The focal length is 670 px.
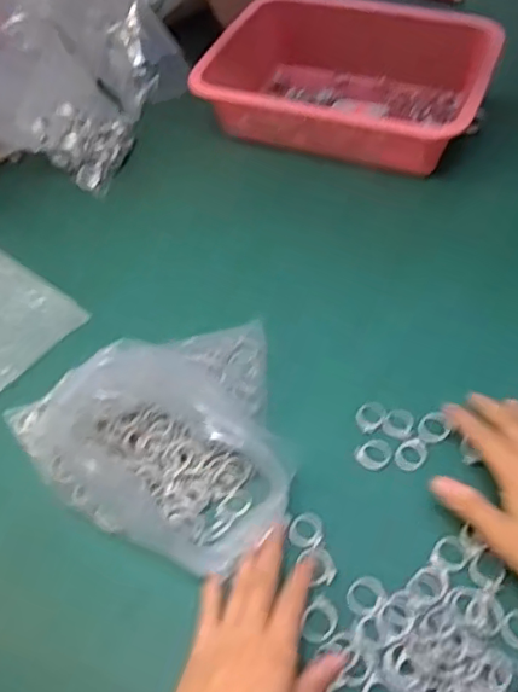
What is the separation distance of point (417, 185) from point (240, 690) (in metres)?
0.505

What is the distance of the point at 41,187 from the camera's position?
737mm

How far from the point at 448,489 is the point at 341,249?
0.291 m

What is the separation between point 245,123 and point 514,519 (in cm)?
51.8

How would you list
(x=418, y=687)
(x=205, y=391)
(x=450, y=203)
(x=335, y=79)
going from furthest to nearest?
1. (x=335, y=79)
2. (x=450, y=203)
3. (x=205, y=391)
4. (x=418, y=687)

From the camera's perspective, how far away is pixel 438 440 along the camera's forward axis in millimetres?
510

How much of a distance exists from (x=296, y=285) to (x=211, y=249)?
9.8 cm

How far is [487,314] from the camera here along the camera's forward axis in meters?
0.605

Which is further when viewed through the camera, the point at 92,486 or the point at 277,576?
the point at 92,486

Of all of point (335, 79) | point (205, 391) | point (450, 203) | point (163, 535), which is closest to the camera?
point (163, 535)

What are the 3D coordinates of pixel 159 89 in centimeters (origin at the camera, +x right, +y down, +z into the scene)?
(-12.6, -32.6, 84.3)

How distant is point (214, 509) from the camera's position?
494mm

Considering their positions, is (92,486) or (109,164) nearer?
(92,486)

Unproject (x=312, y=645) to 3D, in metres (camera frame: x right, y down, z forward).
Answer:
(0.034, 0.186, 0.432)

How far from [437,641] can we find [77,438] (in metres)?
0.287

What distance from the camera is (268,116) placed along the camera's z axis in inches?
28.90

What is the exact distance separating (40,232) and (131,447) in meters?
0.306

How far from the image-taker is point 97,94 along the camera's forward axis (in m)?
0.805

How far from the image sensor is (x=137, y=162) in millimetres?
748

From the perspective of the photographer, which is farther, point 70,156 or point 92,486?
point 70,156

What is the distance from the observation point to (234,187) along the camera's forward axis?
2.314ft

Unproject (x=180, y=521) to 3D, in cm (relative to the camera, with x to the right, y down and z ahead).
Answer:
(-5.4, 12.1, 47.9)

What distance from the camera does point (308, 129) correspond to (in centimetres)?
72.8
